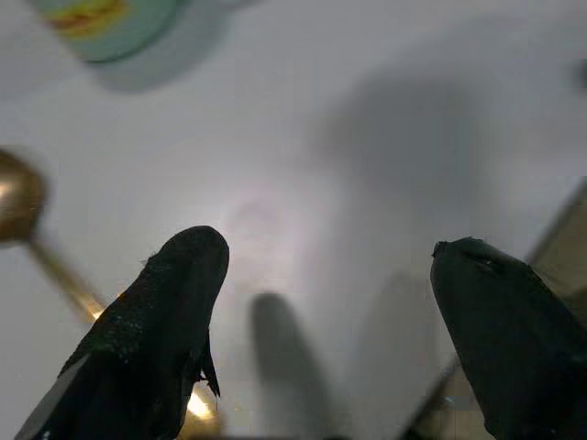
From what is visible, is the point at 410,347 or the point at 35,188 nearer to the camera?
the point at 410,347

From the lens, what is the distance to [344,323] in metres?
0.126

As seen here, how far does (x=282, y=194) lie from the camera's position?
15.3 cm

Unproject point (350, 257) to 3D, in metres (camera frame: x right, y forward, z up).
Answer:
(0.020, 0.135, -0.013)

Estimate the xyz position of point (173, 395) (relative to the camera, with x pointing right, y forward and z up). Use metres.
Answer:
(-0.022, 0.067, -0.031)

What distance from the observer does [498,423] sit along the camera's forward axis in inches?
2.81

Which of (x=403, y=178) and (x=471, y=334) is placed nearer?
(x=471, y=334)

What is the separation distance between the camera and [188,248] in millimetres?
83

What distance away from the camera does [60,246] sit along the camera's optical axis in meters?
0.168

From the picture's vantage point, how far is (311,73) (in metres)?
0.175

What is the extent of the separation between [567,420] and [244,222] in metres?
0.117

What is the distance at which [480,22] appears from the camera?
0.163 meters

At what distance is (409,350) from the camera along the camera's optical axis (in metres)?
0.118

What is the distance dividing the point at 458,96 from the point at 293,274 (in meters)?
0.098

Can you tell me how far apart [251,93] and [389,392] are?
5.53 inches

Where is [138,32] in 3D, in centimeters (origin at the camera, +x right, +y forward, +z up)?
(-8.6, 20.2, 10.3)

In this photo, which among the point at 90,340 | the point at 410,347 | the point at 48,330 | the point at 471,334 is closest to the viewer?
the point at 90,340

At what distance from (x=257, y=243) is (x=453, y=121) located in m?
0.091

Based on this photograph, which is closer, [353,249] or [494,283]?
[494,283]

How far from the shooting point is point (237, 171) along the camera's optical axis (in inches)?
6.39

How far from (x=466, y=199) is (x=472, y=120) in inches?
1.36

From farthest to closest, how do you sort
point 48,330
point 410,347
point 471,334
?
point 48,330, point 410,347, point 471,334

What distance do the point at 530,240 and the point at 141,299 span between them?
121 mm
